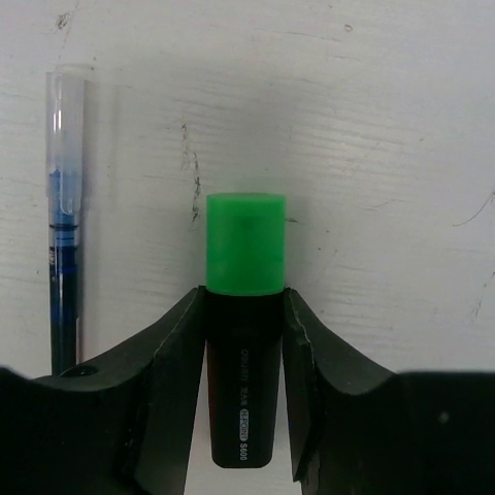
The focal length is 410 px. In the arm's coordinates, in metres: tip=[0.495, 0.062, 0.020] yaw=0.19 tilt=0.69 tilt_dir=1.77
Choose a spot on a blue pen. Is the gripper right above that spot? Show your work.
Blue pen: pixel (66, 87)
Going straight down, the gripper lands at: (245, 298)
Offset right in the picture ≈ -0.059 m
Offset up in the picture ≈ 0.074 m
Picture right, in the arm's axes = (cos(yaw), sin(yaw)) = (cos(0.19), sin(0.19)) = (0.982, 0.189)
Picture up, in the arm's axes = (-sin(yaw), cos(yaw)) = (-0.189, 0.982)
Move = offset right · picture right + offset up · picture up = -0.059 · (0.982, 0.189) + 0.074 · (-0.189, 0.982) = (-0.072, 0.062) m
New position = tip + move = (0.495, 0.062) + (-0.072, 0.062) = (0.423, 0.124) m
Distance to move = √((-0.072)² + 0.062²) = 0.095 m
Lined up (within 0.02 m)? 0.095 ≥ 0.02, so no
